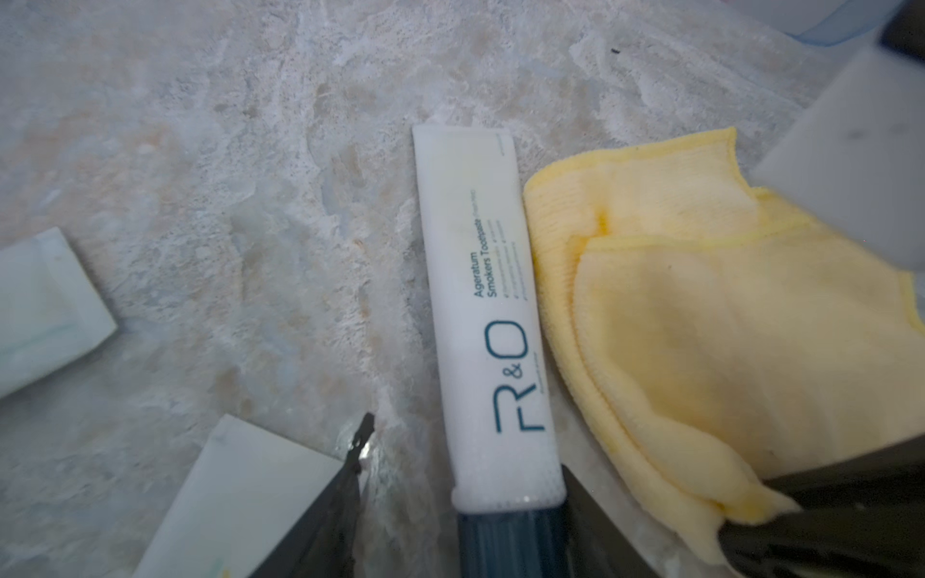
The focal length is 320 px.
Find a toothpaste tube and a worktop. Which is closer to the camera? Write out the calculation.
Toothpaste tube: pixel (482, 310), depth ≈ 10.3 cm
Worktop: pixel (200, 175), depth ≈ 13.6 cm
Comparison: 10.3 < 13.6
Closer to the camera: toothpaste tube
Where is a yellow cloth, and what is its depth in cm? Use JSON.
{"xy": [701, 324], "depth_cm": 12.5}
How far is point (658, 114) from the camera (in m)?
0.189
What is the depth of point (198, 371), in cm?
11.0
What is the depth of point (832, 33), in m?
0.249
